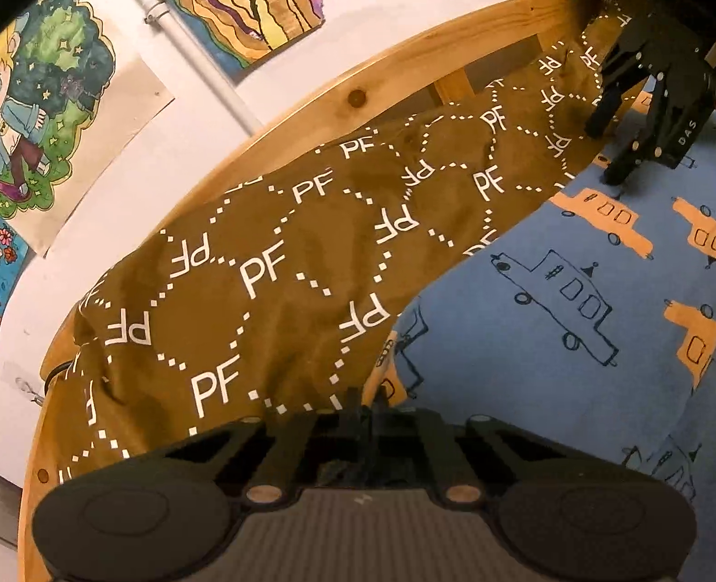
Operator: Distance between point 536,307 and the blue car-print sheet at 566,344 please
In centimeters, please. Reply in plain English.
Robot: I get 2.9 cm.
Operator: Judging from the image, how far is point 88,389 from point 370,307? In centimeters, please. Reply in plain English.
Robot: That's roughly 18.1 cm.
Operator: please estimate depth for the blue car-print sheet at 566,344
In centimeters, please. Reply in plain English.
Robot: I'd say 16.3 cm.
